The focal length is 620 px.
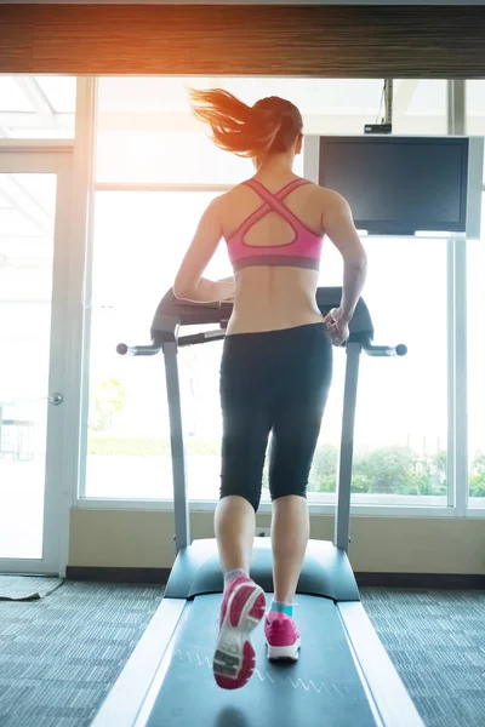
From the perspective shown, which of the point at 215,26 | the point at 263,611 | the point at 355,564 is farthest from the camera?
the point at 355,564

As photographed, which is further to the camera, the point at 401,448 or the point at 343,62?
the point at 401,448

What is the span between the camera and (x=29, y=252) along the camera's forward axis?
3.61 meters

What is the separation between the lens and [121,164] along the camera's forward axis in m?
3.61

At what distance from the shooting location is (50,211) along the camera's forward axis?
3.62 metres

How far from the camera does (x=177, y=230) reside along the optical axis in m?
3.64

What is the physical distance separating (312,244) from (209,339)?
87cm

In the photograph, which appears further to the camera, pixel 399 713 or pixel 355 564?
pixel 355 564

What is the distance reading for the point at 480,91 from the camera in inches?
139

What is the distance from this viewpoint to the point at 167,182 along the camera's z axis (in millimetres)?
3584

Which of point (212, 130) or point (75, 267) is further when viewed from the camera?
point (75, 267)

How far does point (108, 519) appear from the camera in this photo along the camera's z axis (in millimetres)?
3430

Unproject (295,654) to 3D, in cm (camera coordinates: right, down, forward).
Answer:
(14, 78, 166)

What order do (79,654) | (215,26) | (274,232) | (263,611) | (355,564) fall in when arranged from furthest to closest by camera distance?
(355,564), (215,26), (79,654), (274,232), (263,611)

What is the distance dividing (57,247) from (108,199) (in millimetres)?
410

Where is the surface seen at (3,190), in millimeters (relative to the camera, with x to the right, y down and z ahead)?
(-1400, -1010, 3637)

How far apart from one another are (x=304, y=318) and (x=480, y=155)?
2.06 m

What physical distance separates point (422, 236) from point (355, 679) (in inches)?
87.8

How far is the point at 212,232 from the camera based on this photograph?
1662 mm

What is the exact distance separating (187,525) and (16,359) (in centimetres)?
161

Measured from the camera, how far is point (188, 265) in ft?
5.58

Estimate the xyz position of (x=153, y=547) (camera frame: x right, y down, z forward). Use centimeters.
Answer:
(-49, 100, 339)

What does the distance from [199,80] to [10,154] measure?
1.18 meters
